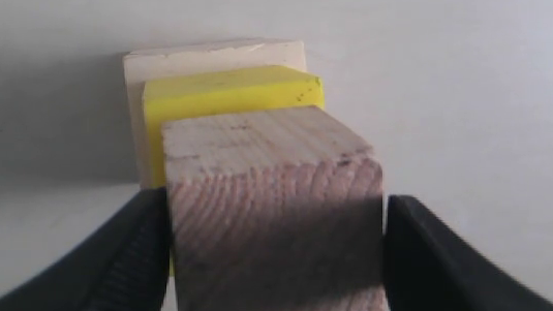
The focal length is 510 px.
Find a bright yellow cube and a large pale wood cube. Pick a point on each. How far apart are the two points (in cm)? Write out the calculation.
Bright yellow cube: at (264, 87), depth ≈ 16.8 cm
Large pale wood cube: at (275, 190), depth ≈ 10.5 cm
Offset in the image plane ≈ 2.3 cm
Depth offset = 16.8 - 10.5 = 6.3 cm
Total distance = sqrt(offset in the image plane^2 + depth offset^2) = sqrt(2.3^2 + 6.3^2) = 6.7 cm
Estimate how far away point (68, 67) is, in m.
0.283
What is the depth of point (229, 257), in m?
0.086
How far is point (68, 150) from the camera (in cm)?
28.8
